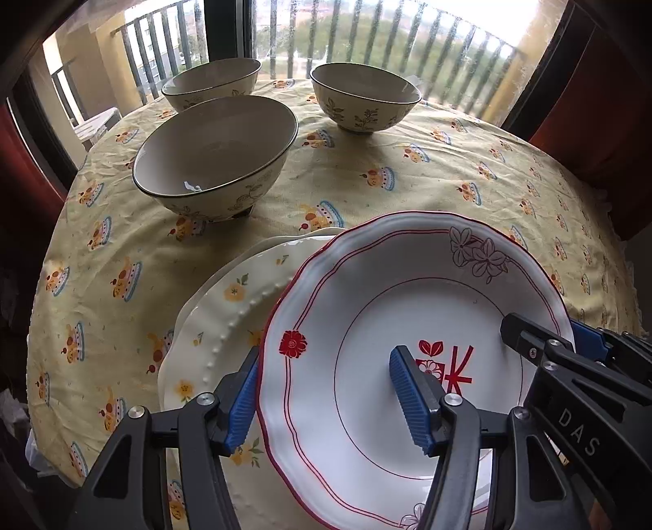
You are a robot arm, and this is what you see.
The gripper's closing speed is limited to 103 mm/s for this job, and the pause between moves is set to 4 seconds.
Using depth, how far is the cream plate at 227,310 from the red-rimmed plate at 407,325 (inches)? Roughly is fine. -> My estimate is 4 inches.
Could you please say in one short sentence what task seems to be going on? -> The grippers seem to be handling or stacking plates on the table.
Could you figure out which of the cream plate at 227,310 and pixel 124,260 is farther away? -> Pixel 124,260 is further away.
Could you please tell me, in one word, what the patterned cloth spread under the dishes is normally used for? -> Covering
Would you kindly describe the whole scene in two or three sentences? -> Three bowls and some overlapping plates sit on a table covered with a pale yellow patterned cloth. Black gripper jaws with blue pads reach in from the bottom of the view. Behind the table, a window looks out on a railing and greenery in bright daylight.
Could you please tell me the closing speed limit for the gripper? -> 103 mm/s
